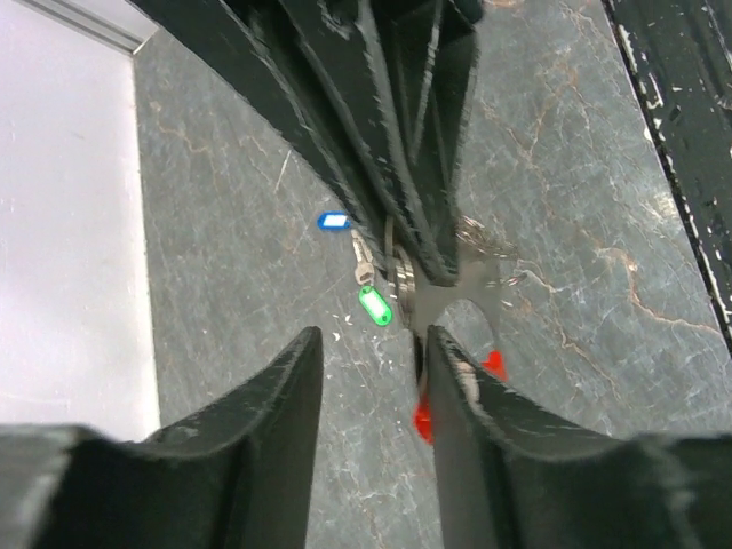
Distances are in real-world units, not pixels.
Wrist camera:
straight-line distance the spot at pixel (x=281, y=45) to the spot at pixel (x=193, y=352):
64.5 centimetres
range to the spot at pixel (x=567, y=442):
6.9 centimetres
the spot at pixel (x=659, y=331) distance from viewpoint:
37.4 centimetres
less depth (the spot at pixel (x=281, y=45) vs the spot at pixel (x=193, y=352)):
the spot at pixel (x=281, y=45)
